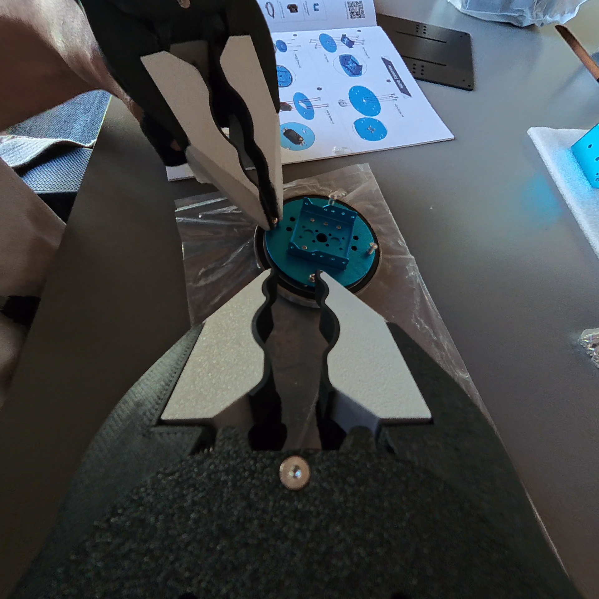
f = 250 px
The distance between the camera and the spot at pixel x=38, y=134 comes out to 120.1 centimetres.
The distance between the camera and the spot at pixel x=474, y=181 comes out to 24.2 centimetres.
The distance between the camera and the spot at pixel x=372, y=104 comes out to 27.4 centimetres.
The distance between the camera and the spot at pixel x=393, y=363 comes out to 7.8 centimetres.
The distance between the camera and the spot at pixel x=80, y=3 comes out to 11.2 centimetres.
The distance between the camera and the spot at pixel x=519, y=452 comes out to 15.6 centimetres.
